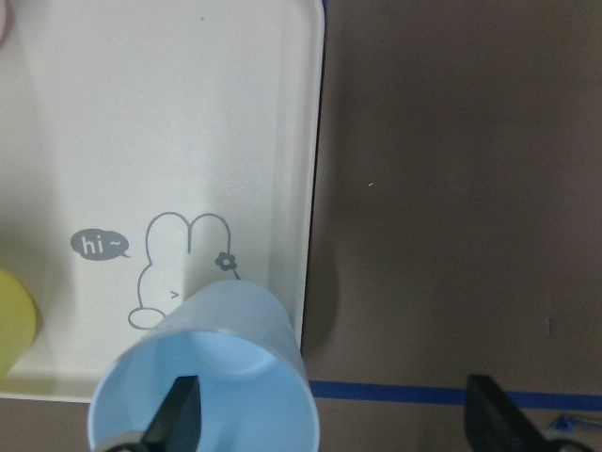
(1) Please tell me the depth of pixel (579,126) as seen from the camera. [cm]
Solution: approx. 21.4cm
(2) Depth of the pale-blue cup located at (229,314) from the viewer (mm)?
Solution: approx. 159mm
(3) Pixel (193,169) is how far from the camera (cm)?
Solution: approx. 21.2cm
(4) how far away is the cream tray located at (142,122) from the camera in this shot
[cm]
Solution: approx. 20.7cm
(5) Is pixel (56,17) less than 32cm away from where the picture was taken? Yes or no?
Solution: yes
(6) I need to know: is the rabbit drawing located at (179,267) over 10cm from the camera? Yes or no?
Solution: yes
